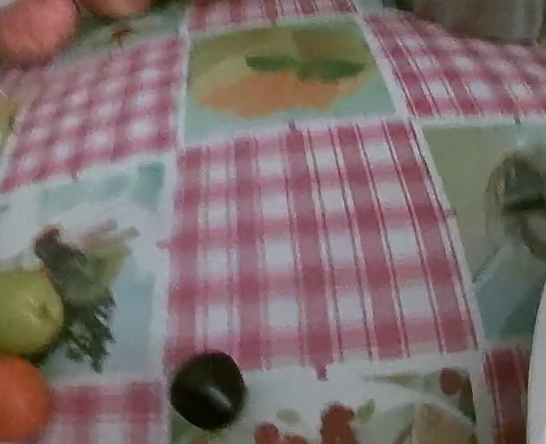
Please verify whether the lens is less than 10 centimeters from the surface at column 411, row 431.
No
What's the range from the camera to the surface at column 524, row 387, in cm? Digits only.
14
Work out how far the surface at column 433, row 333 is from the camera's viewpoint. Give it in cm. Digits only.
16
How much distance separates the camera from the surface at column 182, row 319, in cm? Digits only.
18
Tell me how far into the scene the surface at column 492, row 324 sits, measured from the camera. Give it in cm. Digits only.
16
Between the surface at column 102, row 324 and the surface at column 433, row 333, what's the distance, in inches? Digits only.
5
